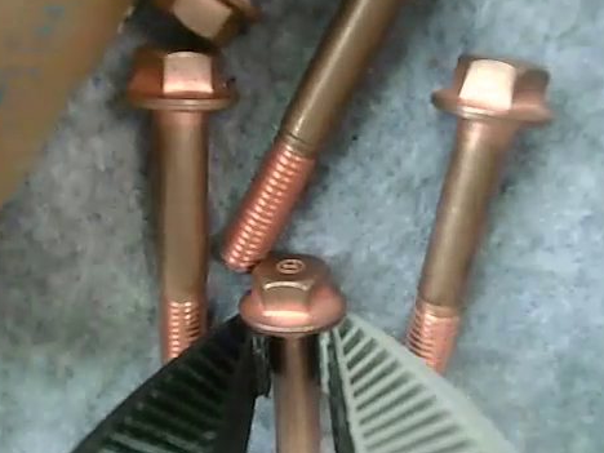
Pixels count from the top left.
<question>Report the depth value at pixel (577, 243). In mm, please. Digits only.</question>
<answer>114</answer>
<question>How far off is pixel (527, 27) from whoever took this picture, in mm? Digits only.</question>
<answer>105</answer>
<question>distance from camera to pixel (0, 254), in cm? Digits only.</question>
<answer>12.6</answer>
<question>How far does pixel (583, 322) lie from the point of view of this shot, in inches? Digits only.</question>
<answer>4.7</answer>
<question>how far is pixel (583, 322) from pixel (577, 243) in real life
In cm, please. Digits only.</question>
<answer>1.7</answer>
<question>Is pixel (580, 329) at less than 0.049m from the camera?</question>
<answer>nope</answer>
